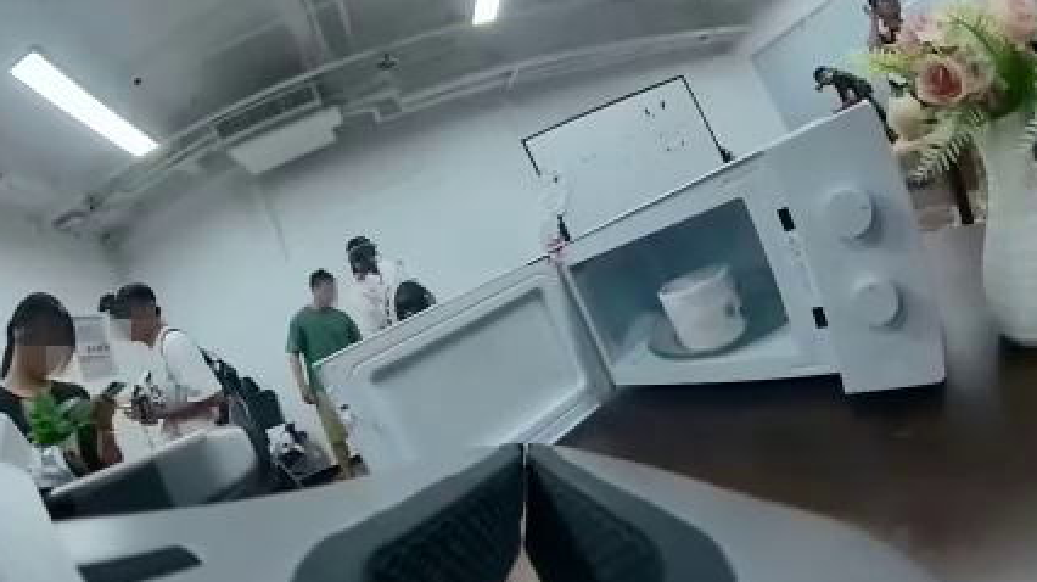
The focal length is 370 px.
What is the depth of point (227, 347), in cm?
289.6
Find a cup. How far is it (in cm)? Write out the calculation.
Position in the image: (699, 303)
Edge pixels: (670, 323), (739, 300)
Span in the image = √((739 - 670)² + (323 - 300)²) = 73 px
Real span ≈ 9.2 cm
Depth = focal length · real span / span in the image = 370 · 9.2 / 73 = 46.6 cm
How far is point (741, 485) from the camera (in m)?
0.266
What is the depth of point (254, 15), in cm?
201.6
